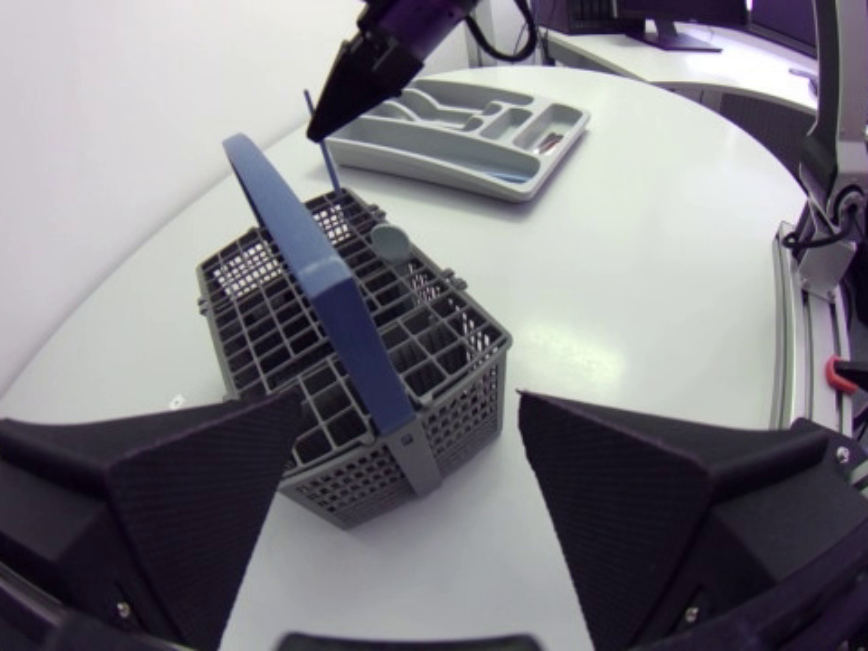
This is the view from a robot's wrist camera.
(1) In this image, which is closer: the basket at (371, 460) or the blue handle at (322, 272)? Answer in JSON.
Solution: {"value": "blue handle"}
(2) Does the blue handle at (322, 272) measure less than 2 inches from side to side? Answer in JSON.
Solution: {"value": true}
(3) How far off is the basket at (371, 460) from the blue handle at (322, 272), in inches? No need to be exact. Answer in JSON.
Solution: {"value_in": 5}
